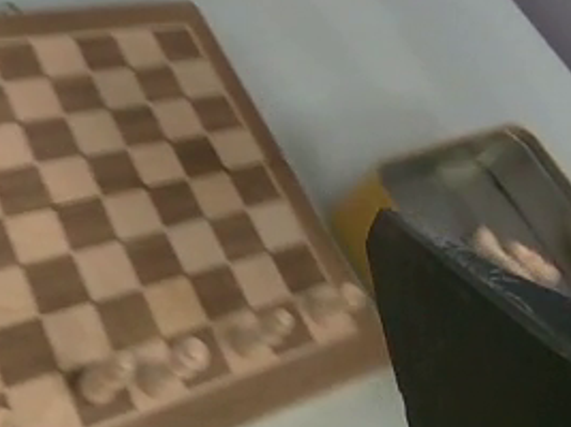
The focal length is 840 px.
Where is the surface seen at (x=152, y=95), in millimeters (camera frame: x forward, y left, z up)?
(532, 85, 76)

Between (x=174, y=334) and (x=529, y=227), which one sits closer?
(x=174, y=334)

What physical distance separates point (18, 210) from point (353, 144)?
28.9 cm

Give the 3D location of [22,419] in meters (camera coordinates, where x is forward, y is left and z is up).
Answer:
(0.390, 0.123, -0.097)

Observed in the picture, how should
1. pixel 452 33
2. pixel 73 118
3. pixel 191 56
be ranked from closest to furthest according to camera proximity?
pixel 73 118 → pixel 191 56 → pixel 452 33

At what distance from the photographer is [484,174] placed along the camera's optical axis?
0.70 meters

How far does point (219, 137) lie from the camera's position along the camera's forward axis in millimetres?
543

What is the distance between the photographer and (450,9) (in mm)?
813

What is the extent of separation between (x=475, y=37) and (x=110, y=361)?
52.5cm

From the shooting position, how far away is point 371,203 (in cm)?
55.8

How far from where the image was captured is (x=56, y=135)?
47.7 centimetres

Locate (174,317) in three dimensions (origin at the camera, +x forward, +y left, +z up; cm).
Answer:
(46.0, 6.1, -5.6)

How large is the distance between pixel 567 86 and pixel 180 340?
1.767 ft

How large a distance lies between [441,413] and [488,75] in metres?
0.70

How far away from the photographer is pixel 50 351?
0.41 meters

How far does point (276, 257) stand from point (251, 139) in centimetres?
8.6

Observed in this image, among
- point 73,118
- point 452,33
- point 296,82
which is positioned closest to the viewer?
point 73,118

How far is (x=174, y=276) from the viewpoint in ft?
1.55

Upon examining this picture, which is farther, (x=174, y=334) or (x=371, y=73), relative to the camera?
(x=371, y=73)

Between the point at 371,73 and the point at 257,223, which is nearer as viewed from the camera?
the point at 257,223

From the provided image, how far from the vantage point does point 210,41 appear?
1.923 feet

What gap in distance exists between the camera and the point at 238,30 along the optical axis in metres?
0.64

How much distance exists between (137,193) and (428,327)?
1.236 ft
